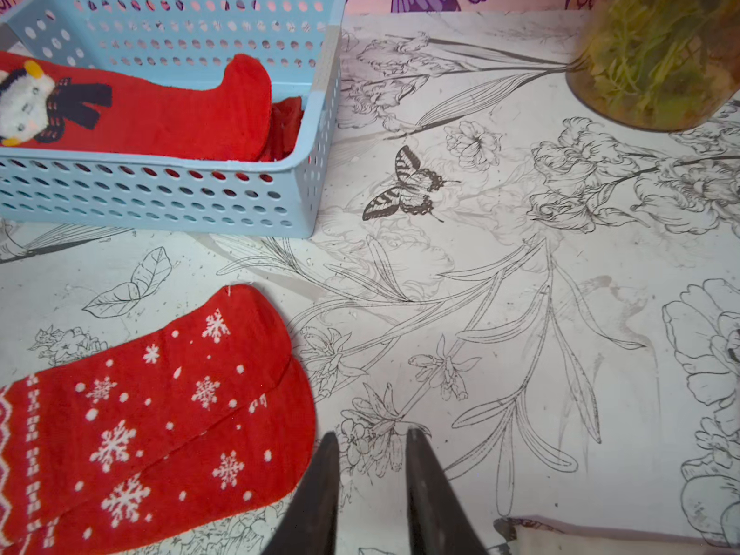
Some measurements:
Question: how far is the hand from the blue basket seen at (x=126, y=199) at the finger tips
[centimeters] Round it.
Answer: 24

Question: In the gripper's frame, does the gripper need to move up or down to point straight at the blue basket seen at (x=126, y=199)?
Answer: up

